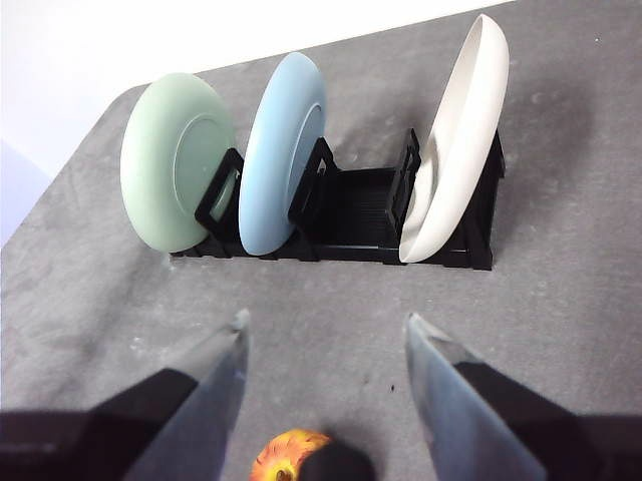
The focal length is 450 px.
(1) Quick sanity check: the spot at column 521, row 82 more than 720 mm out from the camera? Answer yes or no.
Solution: No.
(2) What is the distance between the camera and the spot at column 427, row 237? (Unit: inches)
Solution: 12.6 in.
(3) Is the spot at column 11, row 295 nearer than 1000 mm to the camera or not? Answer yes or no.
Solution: Yes.
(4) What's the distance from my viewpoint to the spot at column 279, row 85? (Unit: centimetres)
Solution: 35.8 cm.
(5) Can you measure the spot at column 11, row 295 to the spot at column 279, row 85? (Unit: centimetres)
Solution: 61.0 cm.
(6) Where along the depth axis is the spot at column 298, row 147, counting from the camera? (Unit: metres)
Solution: 0.392 m.
